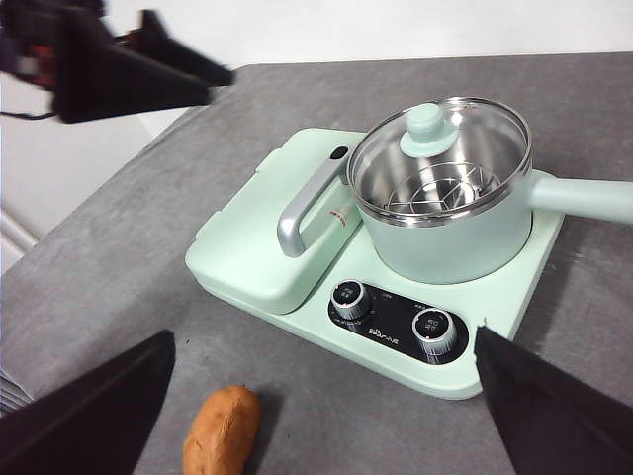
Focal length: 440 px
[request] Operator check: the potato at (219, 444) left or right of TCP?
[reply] left
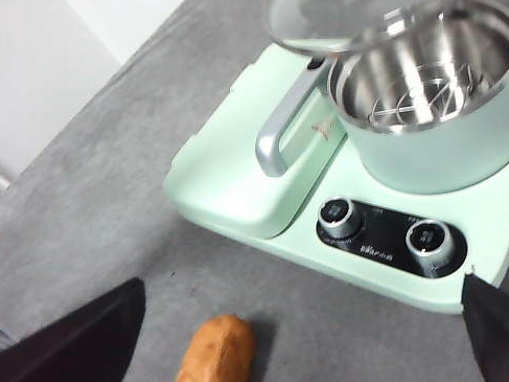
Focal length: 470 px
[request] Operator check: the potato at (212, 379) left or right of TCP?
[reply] left
